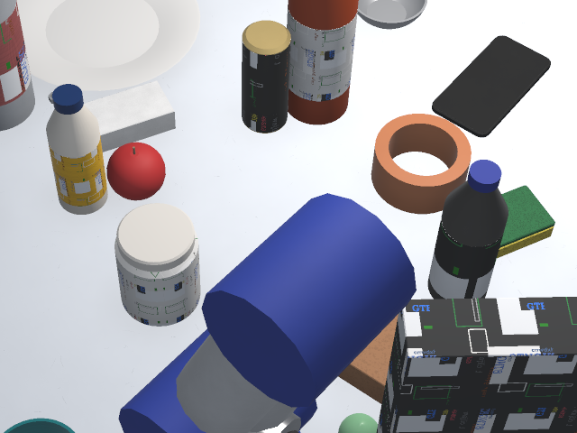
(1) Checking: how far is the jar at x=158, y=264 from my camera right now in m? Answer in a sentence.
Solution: From where the picture was taken, the jar at x=158, y=264 is about 1.16 m away.
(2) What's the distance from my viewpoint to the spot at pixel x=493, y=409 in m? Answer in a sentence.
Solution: The camera sees the spot at pixel x=493, y=409 at a depth of 0.99 m.
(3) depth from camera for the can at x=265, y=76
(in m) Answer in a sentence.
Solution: The range from the camera to the can at x=265, y=76 is 1.34 m.
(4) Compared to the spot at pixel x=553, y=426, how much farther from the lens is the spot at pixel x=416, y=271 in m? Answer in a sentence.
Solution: How much farther the spot at pixel x=416, y=271 is than the spot at pixel x=553, y=426 from the camera: 0.29 m.
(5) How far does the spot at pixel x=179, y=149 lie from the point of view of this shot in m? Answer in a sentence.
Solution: By my estimate, the spot at pixel x=179, y=149 is 1.40 m from the camera.
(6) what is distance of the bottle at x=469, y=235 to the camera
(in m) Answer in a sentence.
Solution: Along the camera's viewing axis, the bottle at x=469, y=235 is 1.17 m out.
